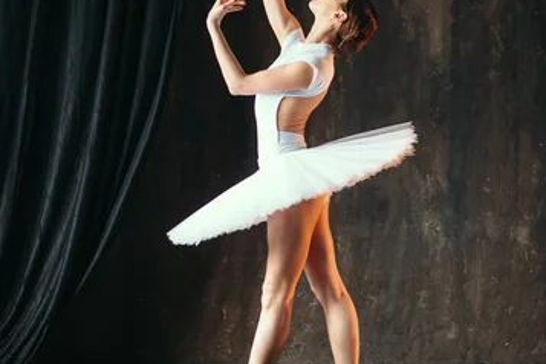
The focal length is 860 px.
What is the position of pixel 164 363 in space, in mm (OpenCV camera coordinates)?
(-524, 877, 4228)

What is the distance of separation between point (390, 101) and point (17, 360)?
2.08 metres

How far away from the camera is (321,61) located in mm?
2599

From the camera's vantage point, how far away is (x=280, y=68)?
8.43 feet

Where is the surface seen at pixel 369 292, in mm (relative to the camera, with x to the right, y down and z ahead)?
(472, 543, 4204)

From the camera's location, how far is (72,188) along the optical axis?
377 cm

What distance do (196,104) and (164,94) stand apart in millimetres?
655

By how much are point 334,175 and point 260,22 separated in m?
1.98

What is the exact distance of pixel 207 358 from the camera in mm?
4227

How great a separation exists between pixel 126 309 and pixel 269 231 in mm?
1887

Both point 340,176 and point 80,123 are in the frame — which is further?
point 80,123

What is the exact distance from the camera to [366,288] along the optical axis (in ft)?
13.8

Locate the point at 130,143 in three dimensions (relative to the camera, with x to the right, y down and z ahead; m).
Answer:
(-0.60, -0.17, 3.70)

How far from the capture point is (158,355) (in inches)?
167

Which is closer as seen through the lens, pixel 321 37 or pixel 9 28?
pixel 321 37

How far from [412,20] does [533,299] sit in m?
1.50

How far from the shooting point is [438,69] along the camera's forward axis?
424 cm

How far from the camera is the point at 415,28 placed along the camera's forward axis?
425 centimetres

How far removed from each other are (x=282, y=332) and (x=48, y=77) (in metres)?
1.88

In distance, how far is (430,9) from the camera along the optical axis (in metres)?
4.25
